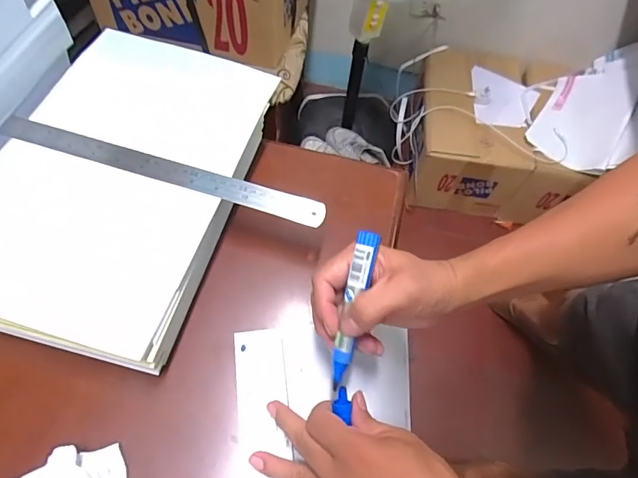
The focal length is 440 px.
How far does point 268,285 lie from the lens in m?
0.430

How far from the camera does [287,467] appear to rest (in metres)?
0.339

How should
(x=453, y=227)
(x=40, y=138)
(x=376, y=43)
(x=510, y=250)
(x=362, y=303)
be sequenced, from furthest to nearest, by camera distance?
(x=453, y=227) > (x=376, y=43) > (x=40, y=138) > (x=510, y=250) > (x=362, y=303)

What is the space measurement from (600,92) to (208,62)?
1175 millimetres

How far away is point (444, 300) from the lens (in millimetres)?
336

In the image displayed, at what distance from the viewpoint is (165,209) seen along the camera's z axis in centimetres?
41.8

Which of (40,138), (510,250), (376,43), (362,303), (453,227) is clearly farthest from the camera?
(453,227)

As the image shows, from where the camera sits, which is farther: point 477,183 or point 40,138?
point 477,183

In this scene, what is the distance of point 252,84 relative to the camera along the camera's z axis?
519 millimetres

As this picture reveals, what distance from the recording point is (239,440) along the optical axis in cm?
36.5

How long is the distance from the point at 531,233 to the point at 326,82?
1388 mm

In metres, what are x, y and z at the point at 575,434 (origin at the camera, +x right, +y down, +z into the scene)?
(0.694, 0.531, 1.212)

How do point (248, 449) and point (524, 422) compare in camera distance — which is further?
point (524, 422)

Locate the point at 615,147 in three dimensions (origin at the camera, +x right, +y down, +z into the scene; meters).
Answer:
(0.752, -0.232, 1.134)

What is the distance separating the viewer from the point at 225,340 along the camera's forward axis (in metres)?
0.403

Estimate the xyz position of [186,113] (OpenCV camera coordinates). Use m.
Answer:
(-0.178, -0.168, 0.591)

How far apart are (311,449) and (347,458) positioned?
1.40 inches

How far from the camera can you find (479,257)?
0.350 m

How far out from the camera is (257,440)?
0.365 meters

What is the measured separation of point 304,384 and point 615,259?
0.878 feet

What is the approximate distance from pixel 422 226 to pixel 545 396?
1.959 ft

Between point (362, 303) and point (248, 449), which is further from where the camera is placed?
point (248, 449)

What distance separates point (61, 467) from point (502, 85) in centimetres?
140.6
